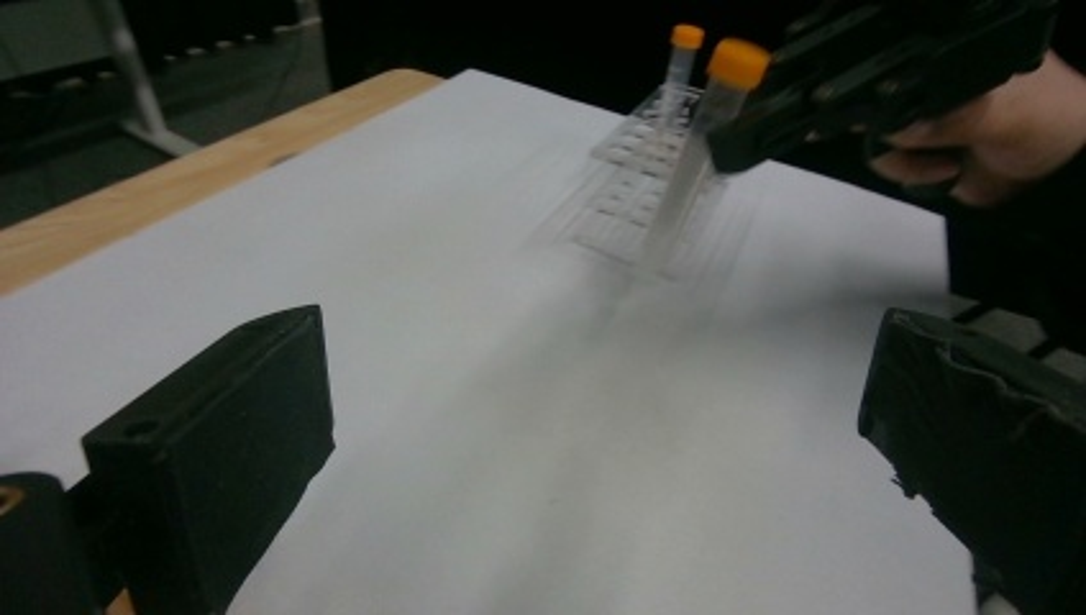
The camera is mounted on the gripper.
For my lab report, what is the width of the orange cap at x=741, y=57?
2.0 centimeters
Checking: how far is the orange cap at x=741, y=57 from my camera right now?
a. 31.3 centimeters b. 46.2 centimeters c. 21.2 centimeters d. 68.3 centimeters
c
